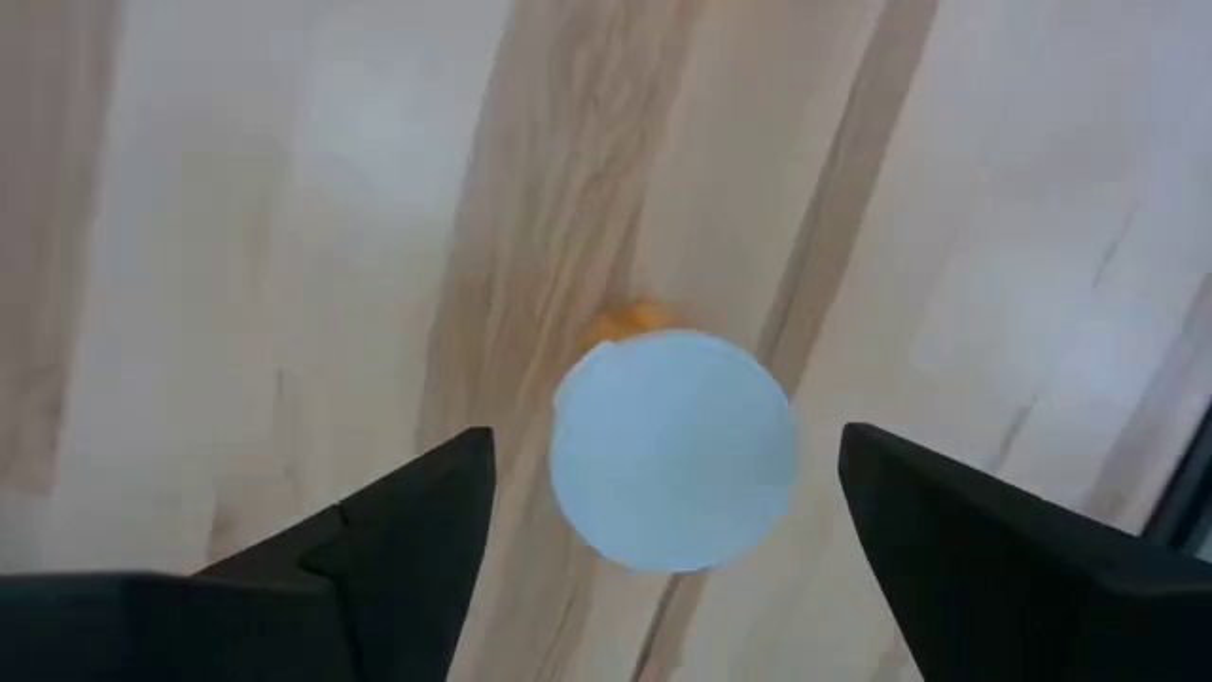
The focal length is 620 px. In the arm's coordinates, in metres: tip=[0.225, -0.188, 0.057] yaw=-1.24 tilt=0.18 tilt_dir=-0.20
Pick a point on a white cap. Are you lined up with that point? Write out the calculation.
White cap: at (675, 451)
Going straight down, the gripper lands at: (664, 444)
Error right in the picture ≈ 0.003 m
Error up in the picture ≈ -0.001 m
Picture right, in the arm's axes = (cos(yaw), sin(yaw)) = (cos(-1.24), sin(-1.24)) = (0.325, -0.946)
Picture up, in the arm's axes = (-sin(yaw), cos(yaw)) = (0.946, 0.325)
Move = error right × picture right + error up × picture up = 0.003 × (0.325, -0.946) + (-0.001) × (0.946, 0.325) = (0.000, -0.003) m
Target = tip + move = (0.225, -0.188) + (0.000, -0.003) = (0.225, -0.191) m
Distance to move = √(0.000² + (-0.003)²) = 0.003 m
Lined up (within 0.02 m)? 0.003 < 0.02, so yes
